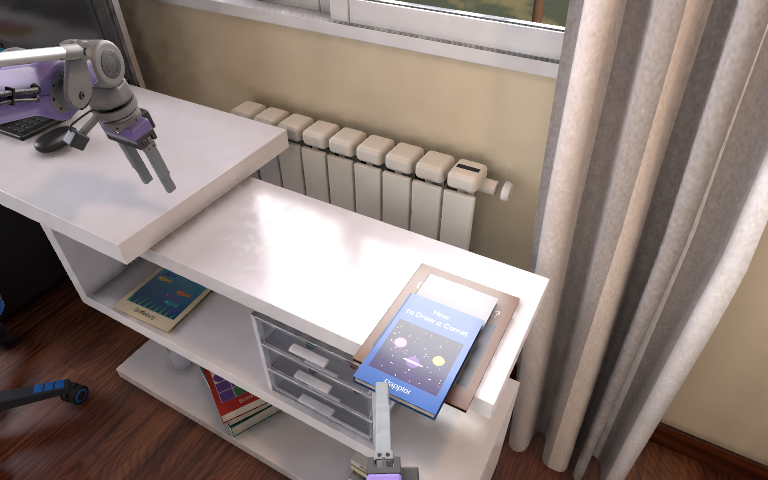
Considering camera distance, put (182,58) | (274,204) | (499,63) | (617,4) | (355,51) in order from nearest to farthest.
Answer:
(617,4), (499,63), (274,204), (355,51), (182,58)

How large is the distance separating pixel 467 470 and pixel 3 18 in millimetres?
1639

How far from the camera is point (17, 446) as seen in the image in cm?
143.2

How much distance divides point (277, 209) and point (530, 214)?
1.926 feet

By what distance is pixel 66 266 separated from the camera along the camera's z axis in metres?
1.306

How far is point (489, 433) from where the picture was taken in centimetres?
106.4

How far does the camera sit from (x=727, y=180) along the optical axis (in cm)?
86.8

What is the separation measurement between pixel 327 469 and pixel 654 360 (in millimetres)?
837

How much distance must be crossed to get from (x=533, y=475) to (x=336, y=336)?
2.748 feet

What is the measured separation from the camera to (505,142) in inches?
45.07

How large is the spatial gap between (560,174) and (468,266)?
9.31 inches

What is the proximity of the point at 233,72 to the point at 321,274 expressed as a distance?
0.775 m

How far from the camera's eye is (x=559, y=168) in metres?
0.931

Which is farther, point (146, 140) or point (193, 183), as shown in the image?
point (193, 183)

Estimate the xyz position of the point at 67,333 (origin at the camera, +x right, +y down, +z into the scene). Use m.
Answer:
(-1.069, 0.316, 1.740)

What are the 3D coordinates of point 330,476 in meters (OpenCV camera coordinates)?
(-0.138, 0.608, 1.325)

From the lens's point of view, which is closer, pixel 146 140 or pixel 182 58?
pixel 146 140

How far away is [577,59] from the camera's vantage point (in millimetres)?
821

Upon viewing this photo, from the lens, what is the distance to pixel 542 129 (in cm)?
108.5

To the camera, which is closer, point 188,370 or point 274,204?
point 274,204

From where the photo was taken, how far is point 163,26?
4.818 ft

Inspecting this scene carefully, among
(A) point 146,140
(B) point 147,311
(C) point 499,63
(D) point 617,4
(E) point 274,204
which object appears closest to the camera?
(D) point 617,4

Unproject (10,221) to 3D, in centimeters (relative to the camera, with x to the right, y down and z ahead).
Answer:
(-122.3, -6.1, 168.7)
